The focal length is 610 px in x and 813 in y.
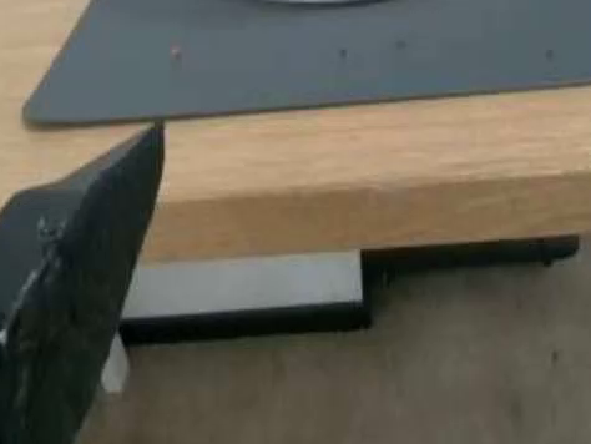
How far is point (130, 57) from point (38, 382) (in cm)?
22.4

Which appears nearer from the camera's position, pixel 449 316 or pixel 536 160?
pixel 536 160

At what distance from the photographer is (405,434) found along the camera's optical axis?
1.037 m

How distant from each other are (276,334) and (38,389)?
1153 mm

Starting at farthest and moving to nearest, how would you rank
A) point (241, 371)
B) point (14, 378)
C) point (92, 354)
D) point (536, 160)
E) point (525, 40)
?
point (241, 371) > point (525, 40) > point (536, 160) > point (92, 354) > point (14, 378)

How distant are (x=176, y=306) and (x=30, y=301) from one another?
1.182 m

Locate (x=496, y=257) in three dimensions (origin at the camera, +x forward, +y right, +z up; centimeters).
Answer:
(127.0, 42.9, -5.6)

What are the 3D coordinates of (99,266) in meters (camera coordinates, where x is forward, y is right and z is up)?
(0.105, -0.032, -0.005)

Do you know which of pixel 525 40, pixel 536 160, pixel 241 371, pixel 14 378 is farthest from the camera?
pixel 241 371

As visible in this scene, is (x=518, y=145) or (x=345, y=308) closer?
(x=518, y=145)

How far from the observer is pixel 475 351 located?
1120 mm

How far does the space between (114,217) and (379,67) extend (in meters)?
0.177

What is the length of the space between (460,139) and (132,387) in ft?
3.514

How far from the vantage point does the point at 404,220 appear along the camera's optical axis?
0.232 m

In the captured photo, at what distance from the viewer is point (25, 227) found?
9.6cm

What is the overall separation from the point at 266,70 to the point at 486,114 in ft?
0.323

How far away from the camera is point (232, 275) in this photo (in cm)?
120.0

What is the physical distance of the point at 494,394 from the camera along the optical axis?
1057 millimetres

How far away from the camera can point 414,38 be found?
27.8cm

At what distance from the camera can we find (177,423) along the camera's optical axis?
113.2cm

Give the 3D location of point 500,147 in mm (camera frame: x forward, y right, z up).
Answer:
(227, 79, 21)

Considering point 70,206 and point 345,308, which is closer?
point 70,206

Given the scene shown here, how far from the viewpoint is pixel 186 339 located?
125.6 centimetres
